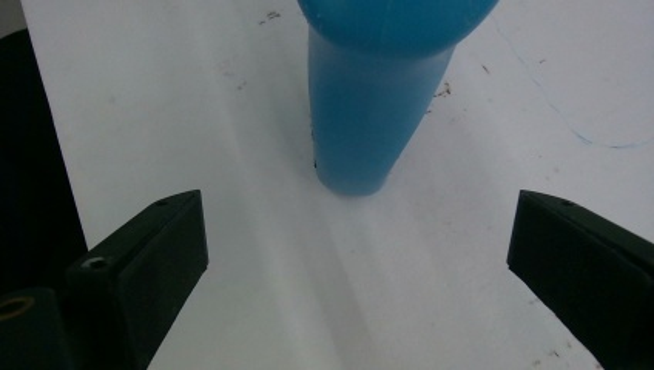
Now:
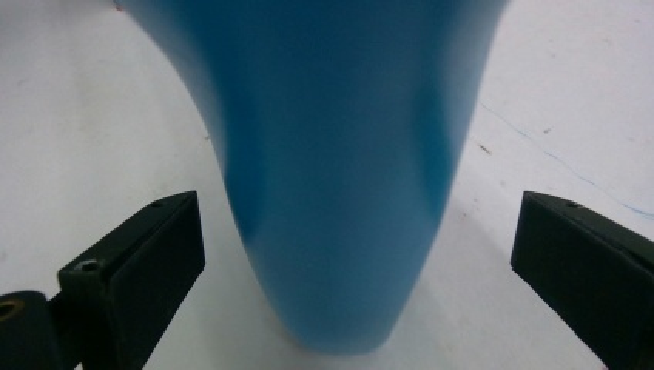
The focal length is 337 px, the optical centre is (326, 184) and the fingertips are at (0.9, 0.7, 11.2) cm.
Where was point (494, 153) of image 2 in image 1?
[492, 74]
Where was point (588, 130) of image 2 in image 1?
[576, 66]
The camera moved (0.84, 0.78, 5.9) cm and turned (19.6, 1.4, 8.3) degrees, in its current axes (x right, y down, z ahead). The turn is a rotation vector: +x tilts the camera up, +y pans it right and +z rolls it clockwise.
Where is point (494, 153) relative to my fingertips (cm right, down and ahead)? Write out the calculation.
Match in image 1: (492, 74)
Lens distortion: small
Corrected for the turn = (492, 74) rotated by (-19.6, -1.4, -8.3) degrees = (464, 173)
Shift in x = 464 − 494 = -30 px
Pixels from centre = 464 − 326 = 138 px
Depth = (focal length × move right − pixels from centre × move ahead) / shift = (337 × 0.84 − 138 × 5.9) / (-30) = (283.08 − 814.2) / (-30) = -531.12 / (-30) = 17.7 cm
Right of the camera = (x − centre x) × depth / focal length = (494 − 326) × 17.7 / 337 = 8.8 cm
Down from the camera = (y − centre y) × depth / focal length = (153 − 184) × 17.7 / 337 = -1.6 cm
Offset = (right, down, depth) − fingertips = (8.8, -1.6, 17.7) − (0.9, 0.7, 11.2) = (7.9, -2.3, 6.5) cm
Between the fingers? no
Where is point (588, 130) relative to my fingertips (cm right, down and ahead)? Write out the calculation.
Match in image 1: (576, 66)
Lens distortion: small
Corrected for the turn = (576, 66) rotated by (-19.6, -1.4, -8.3) degrees = (537, 156)
Shift in x = 537 − 588 = -51 px
Pixels from centre = 537 − 326 = 211 px
Depth = (focal length × move right − pixels from centre × move ahead) / shift = (337 × 0.84 − 211 × 5.9) / (-51) = (283.08 − 1244.9) / (-51) = -961.82 / (-51) = 18.9 cm
Right of the camera ≈ 14.9 cm
Down from the camera ≈ -3.1 cm
Offset = (right, down, depth) − fingertips = (14.9, -3.1, 18.9) − (0.9, 0.7, 11.2) = (14.0, -3.8, 7.7) cm
Between the fingers? no
